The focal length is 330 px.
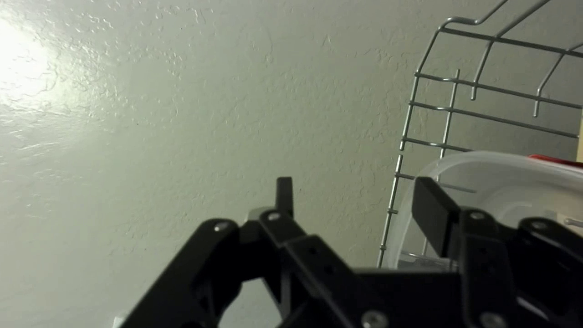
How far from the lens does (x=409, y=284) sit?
0.304 feet

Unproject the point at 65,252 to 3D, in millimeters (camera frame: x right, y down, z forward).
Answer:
(-335, 128, 491)

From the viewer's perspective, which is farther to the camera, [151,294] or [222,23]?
[222,23]

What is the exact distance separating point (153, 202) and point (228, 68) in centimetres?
22.9

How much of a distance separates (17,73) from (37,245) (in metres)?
0.264

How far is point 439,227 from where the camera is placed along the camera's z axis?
137 mm

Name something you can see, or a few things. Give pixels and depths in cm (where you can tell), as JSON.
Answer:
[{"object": "wall", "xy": [181, 136], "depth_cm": 49.9}, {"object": "rack", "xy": [512, 43]}]

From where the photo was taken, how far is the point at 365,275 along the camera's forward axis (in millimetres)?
95

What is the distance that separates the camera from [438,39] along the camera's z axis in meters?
0.499

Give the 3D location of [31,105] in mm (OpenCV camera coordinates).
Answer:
(-400, -90, 510)

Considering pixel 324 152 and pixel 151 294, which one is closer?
pixel 151 294

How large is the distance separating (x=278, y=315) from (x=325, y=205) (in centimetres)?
17.3

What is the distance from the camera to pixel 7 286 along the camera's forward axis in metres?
0.490

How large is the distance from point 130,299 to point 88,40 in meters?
0.395

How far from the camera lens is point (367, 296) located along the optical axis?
7.6 cm

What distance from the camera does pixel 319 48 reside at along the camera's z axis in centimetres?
50.4

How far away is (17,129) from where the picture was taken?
1.669ft
